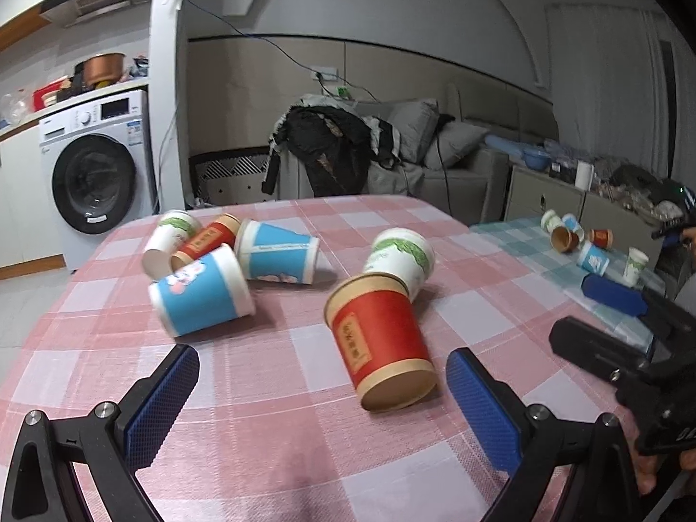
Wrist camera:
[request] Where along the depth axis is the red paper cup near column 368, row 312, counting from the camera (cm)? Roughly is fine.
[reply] 20
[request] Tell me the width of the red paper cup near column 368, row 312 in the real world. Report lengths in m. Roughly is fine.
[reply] 0.06
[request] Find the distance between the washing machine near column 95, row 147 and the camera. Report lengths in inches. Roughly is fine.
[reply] 40
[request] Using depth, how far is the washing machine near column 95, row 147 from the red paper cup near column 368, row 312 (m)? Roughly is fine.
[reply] 1.49
